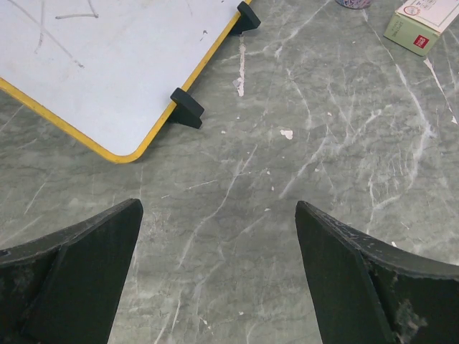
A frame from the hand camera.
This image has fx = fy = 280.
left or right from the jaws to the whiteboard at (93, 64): left
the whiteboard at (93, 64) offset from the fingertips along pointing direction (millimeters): 128
